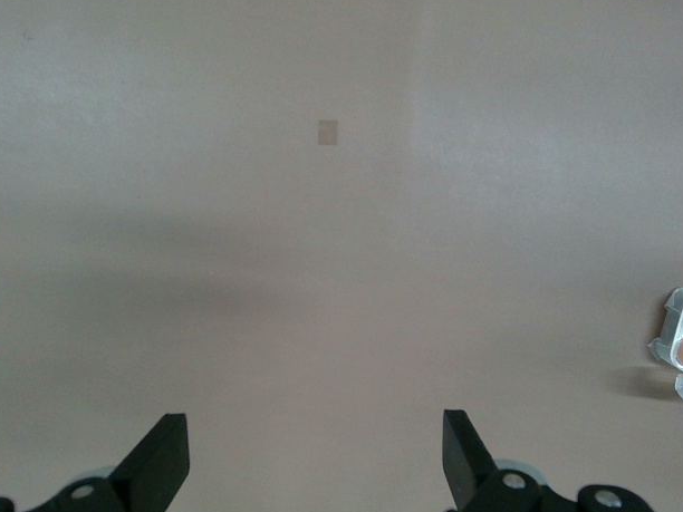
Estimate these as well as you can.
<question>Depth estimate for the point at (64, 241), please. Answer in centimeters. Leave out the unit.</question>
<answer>55.6</answer>
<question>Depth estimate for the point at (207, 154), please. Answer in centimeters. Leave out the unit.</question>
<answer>53.7</answer>
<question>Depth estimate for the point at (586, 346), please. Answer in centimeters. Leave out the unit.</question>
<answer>58.0</answer>
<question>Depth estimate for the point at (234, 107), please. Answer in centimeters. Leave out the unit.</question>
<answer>52.8</answer>
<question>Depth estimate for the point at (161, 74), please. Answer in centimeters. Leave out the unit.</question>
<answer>52.1</answer>
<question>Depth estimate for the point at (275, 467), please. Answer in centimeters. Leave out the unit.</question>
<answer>61.1</answer>
